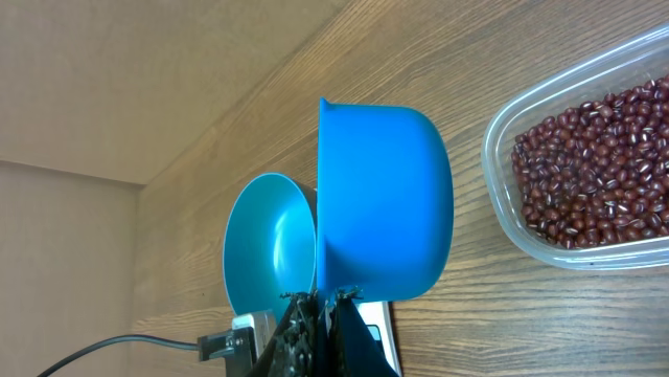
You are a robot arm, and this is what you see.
[request] Depth to point <206, 63>, please. Roughly is fine.
[reply] 553 mm
[request] Camera distance of point <650, 159>? Roughly is fine.
[reply] 193 mm
[request] Point <249, 350>: less than 500 mm from camera? Reply YES or NO.
[reply] YES
[request] how far apart point <365, 179> and point <206, 63>
Roughly is fine.
[reply] 547 mm
[request] If I'm looking through this camera, how far away is point <217, 238>? Roughly is fine.
[reply] 628 mm
[request] Relative to the camera, is point <79, 74> farther off than point <365, 179>? Reply YES or NO.
[reply] YES
[request] Estimate how far from the lens point <427, 109> is. Roughly is fine.
[reply] 355 mm
[request] I'd like to know the distance between point <79, 74> and point <217, 238>. Roughly is fine.
[reply] 350 mm
